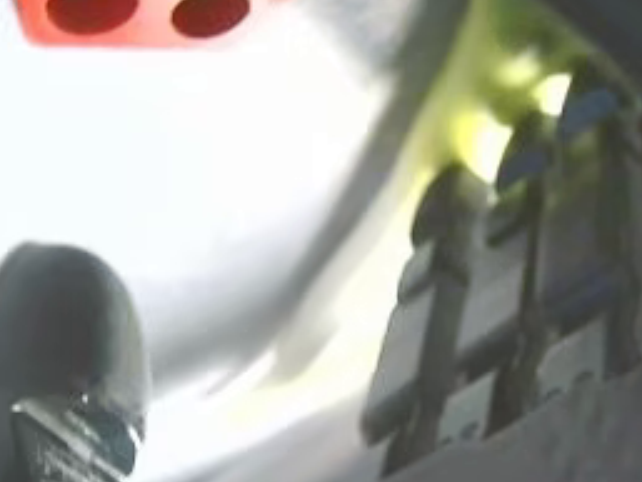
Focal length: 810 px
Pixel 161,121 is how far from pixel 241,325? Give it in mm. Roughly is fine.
182 millimetres

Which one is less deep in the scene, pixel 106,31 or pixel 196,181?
pixel 106,31

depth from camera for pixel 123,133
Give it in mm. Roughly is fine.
172 millimetres

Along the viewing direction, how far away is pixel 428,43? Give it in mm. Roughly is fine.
181 millimetres

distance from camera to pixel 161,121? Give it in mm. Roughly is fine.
173 millimetres

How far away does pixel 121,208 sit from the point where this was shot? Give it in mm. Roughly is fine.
203 millimetres

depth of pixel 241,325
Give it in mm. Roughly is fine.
344 millimetres

